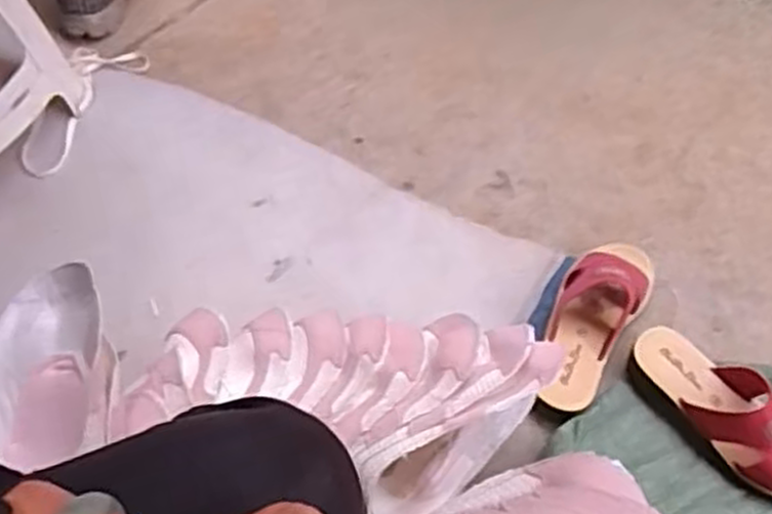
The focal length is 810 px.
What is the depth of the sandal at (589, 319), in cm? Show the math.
Endpoints: (630, 245), (542, 406)
Physical span: about 19.6 cm
Apparent span = sqrt((630 - 542)^2 + (406 - 245)^2) = 183 px
Distance = focal length * physical span / apparent span = 810 * 19.6 / 183 = 86.8 cm
